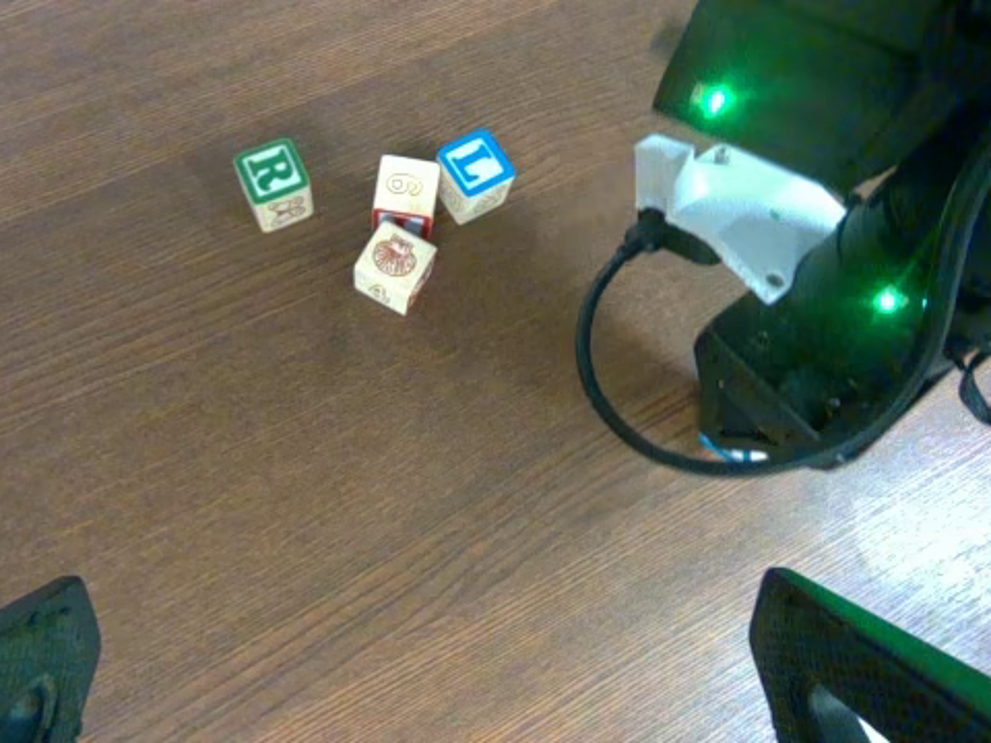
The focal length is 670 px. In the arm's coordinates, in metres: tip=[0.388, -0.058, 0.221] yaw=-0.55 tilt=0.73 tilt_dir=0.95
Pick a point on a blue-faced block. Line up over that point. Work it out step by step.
Blue-faced block: pixel (471, 174)
Going straight down, the gripper lands at: (393, 573)
Error right in the image ≈ 0.033 m
Error up in the image ≈ 0.194 m
Image right, in the arm's axes = (cos(yaw), sin(yaw)) = (cos(-0.55), sin(-0.55)) = (0.853, -0.523)
Image up, in the arm's axes = (-sin(yaw), cos(yaw)) = (0.523, 0.853)
Move = error right * image right + error up * image up = 0.033 * (0.853, -0.523) + 0.194 * (0.523, 0.853) = (0.130, 0.148) m
Goal = tip + move = (0.388, -0.058) + (0.130, 0.148) = (0.518, 0.090) m
Distance to move = sqrt(0.130^2 + 0.148^2) = 0.197 m
Lined up already (within 0.02 m)? 0.197 >= 0.02, so no
